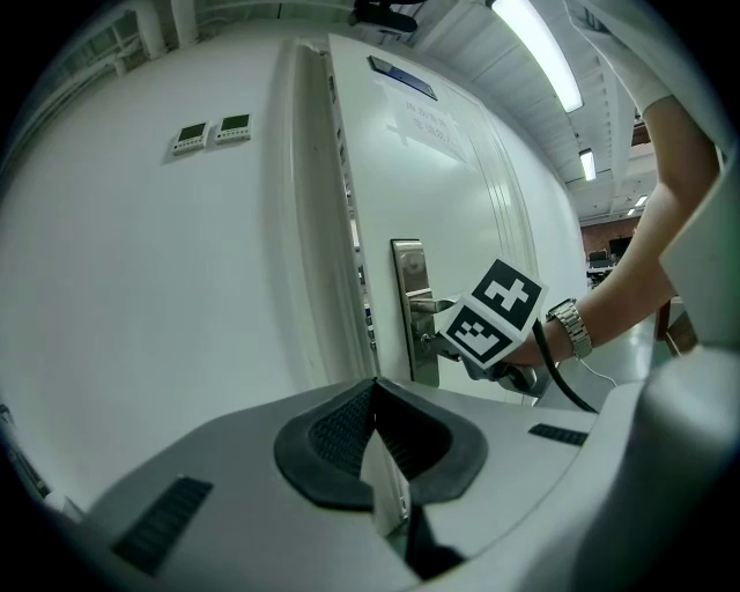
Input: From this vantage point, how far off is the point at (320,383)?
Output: 307 mm.
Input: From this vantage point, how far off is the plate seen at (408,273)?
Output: 320 mm.
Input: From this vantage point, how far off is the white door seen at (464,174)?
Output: 455 mm.
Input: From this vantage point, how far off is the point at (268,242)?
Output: 287 mm.
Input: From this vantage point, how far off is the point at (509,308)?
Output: 124 mm.
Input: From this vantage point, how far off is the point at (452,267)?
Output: 399 mm.
